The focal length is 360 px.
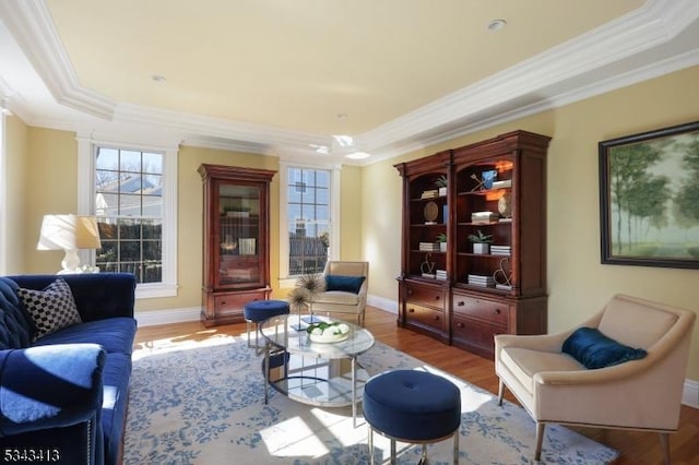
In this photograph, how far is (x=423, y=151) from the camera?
207 inches

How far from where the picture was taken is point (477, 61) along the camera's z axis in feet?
10.7

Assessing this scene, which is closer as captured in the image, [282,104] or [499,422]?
[499,422]

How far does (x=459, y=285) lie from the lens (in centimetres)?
406

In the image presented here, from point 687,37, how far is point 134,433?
448 cm

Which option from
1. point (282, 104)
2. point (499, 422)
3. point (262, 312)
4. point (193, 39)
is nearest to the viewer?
point (499, 422)

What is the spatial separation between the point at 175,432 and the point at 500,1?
3537 mm

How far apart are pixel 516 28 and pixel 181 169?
170 inches

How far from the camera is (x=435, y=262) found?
5.02 meters

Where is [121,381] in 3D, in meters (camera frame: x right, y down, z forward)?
(-1.26, 0.83, 2.00)

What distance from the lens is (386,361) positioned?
3488 mm

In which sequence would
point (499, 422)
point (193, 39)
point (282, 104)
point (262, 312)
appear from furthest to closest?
point (282, 104) > point (262, 312) > point (193, 39) > point (499, 422)

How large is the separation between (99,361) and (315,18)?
250cm

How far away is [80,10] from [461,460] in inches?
151

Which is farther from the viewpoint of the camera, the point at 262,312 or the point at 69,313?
the point at 262,312

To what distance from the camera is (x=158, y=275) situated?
496 centimetres

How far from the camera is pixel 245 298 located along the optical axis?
5004 millimetres

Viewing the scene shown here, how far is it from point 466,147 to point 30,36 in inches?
153

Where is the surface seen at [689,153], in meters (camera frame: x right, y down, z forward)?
(2.49, -0.58, 2.65)

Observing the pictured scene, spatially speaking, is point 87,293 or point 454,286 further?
point 454,286

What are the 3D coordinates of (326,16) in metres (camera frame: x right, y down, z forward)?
(-0.17, -1.56, 2.62)

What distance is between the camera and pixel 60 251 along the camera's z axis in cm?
439

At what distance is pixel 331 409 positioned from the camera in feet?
8.48
